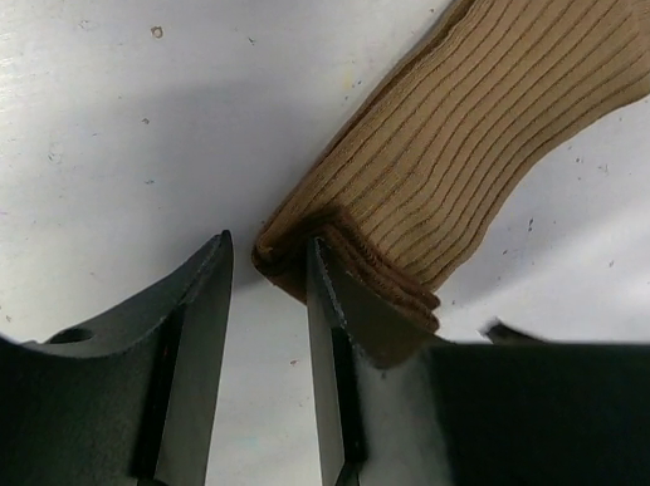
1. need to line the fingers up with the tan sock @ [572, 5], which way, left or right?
Right.
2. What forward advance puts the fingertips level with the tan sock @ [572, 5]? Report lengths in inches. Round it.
Roughly 3 in.
